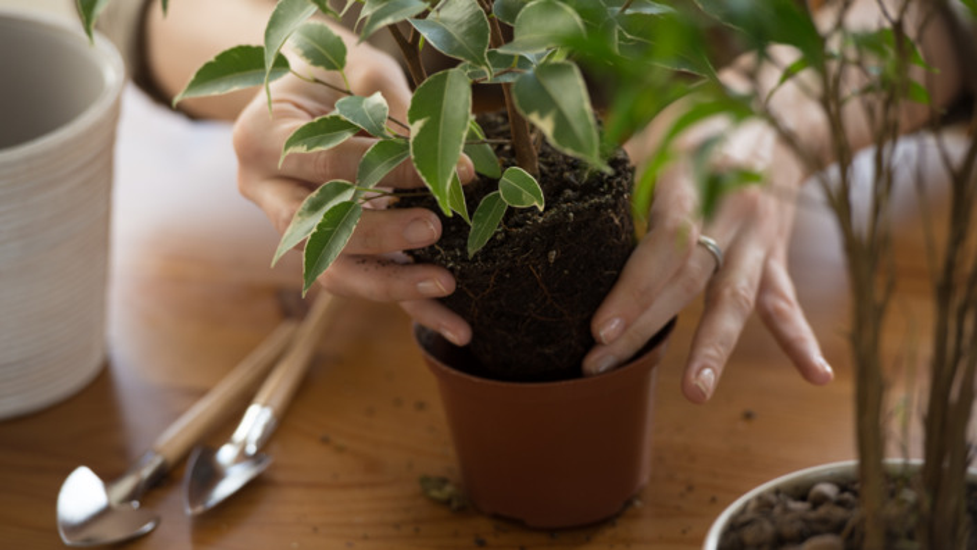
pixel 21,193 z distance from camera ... 82.0 cm
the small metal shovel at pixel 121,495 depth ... 80.0 cm
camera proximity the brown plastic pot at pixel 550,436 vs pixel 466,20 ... Pixel 466,20
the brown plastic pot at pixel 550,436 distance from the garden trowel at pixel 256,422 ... 17.8 cm
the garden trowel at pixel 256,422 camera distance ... 84.0 cm
